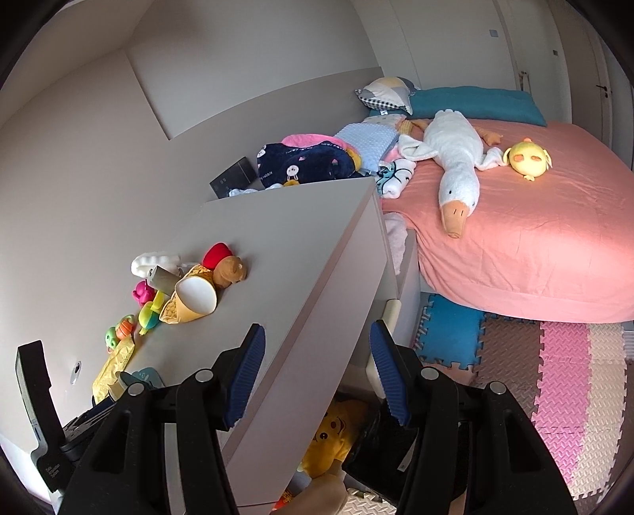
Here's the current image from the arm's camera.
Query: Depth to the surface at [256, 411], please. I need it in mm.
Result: Approximately 181 millimetres
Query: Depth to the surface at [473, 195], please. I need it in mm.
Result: Approximately 592 millimetres
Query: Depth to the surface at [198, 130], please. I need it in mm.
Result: Approximately 567 millimetres
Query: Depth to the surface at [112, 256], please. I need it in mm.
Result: Approximately 423 millimetres
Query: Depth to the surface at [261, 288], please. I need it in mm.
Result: Approximately 274 millimetres
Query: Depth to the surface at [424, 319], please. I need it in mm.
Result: Approximately 953 millimetres
